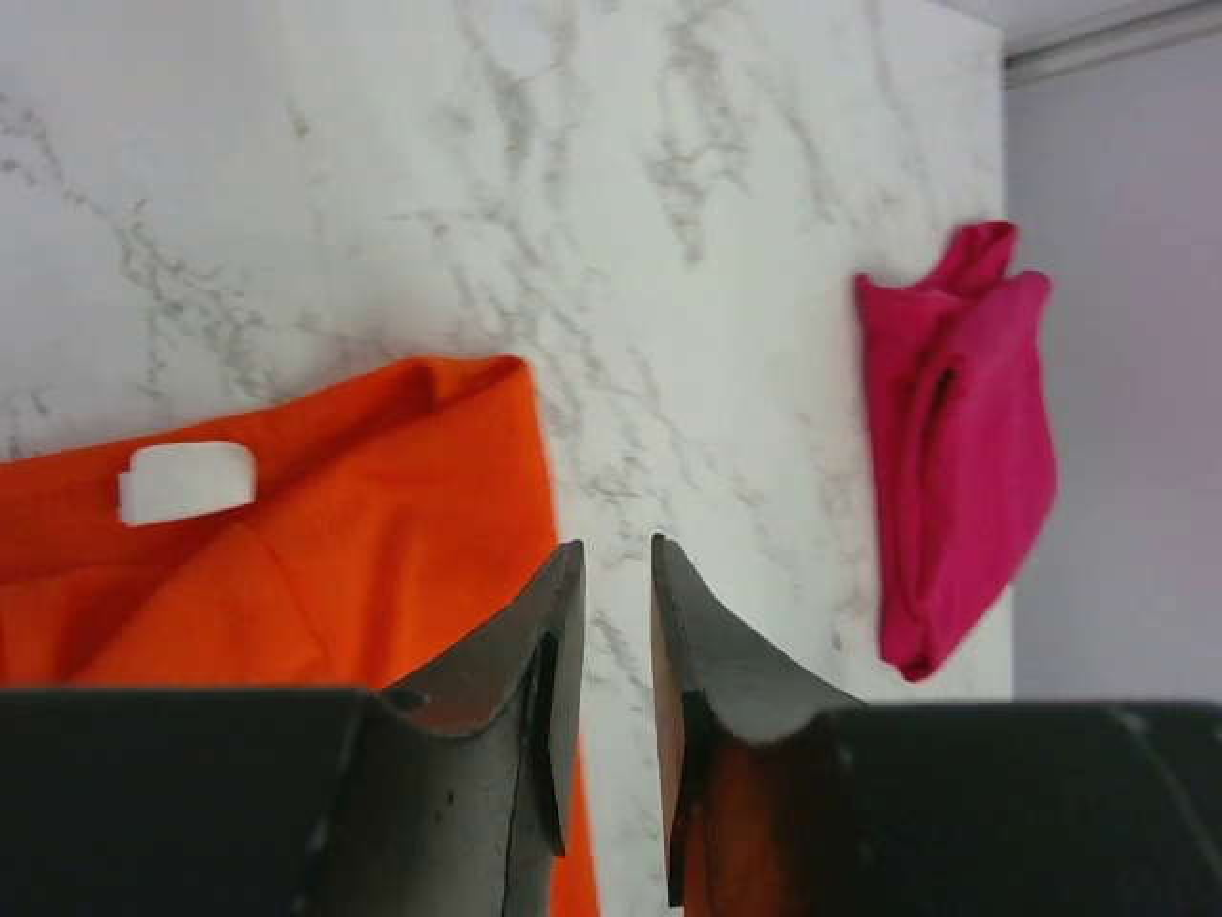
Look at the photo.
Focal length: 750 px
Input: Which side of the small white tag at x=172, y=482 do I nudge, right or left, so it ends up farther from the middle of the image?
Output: right
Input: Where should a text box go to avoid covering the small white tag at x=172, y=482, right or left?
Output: right
